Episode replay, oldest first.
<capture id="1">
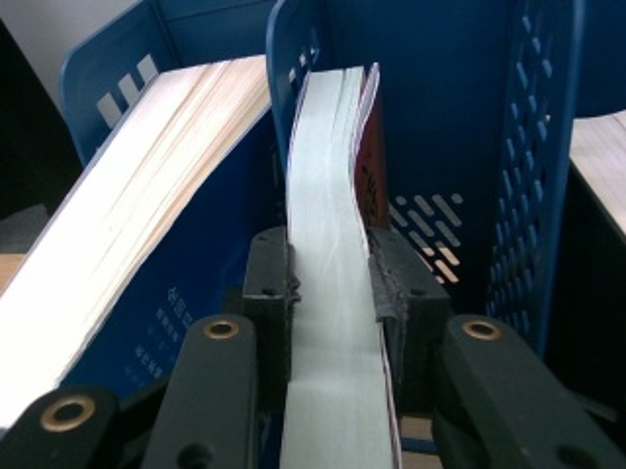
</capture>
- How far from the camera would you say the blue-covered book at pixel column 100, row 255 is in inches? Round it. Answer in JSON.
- {"result_in": 4}
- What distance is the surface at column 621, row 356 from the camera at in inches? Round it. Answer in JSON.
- {"result_in": 5}
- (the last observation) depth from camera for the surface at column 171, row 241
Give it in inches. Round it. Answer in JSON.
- {"result_in": 5}
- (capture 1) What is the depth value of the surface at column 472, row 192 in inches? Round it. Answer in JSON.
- {"result_in": 10}
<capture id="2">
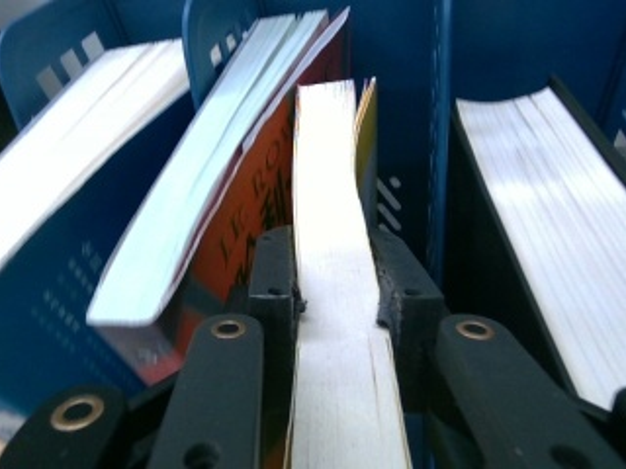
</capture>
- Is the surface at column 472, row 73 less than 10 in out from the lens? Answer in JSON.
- {"result": true}
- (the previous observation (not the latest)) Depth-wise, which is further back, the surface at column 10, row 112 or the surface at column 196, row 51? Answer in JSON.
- {"result": "surface at column 10, row 112"}
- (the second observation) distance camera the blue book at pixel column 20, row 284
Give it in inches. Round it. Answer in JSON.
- {"result_in": 4}
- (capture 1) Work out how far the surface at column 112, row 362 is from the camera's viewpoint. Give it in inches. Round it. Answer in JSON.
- {"result_in": 4}
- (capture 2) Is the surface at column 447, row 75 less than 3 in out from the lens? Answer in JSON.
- {"result": false}
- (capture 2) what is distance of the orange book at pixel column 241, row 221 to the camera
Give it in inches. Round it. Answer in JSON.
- {"result_in": 4}
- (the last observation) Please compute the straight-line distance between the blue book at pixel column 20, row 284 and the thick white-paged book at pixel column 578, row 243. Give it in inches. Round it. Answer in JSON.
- {"result_in": 6}
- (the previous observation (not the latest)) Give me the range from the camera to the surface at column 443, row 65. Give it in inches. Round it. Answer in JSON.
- {"result_in": 8}
